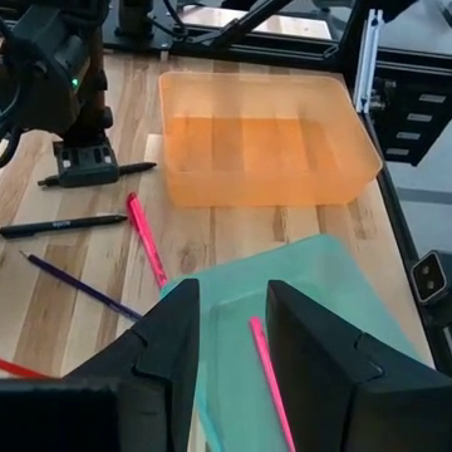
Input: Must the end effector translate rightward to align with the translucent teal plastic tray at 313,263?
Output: yes
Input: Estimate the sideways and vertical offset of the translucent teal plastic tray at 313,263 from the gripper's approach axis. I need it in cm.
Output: right 10.6 centimeters, down 12.5 centimeters
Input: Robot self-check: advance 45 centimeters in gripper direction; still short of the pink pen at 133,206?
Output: no
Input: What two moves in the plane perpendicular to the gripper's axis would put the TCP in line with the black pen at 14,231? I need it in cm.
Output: left 21.6 centimeters, down 9.7 centimeters
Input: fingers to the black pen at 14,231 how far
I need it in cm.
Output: 39.5 centimeters
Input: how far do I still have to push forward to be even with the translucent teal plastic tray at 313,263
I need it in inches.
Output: 11.6 inches
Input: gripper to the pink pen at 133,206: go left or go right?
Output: left
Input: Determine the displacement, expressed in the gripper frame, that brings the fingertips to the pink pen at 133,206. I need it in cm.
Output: left 9.2 centimeters, down 8.2 centimeters, forward 35.9 centimeters
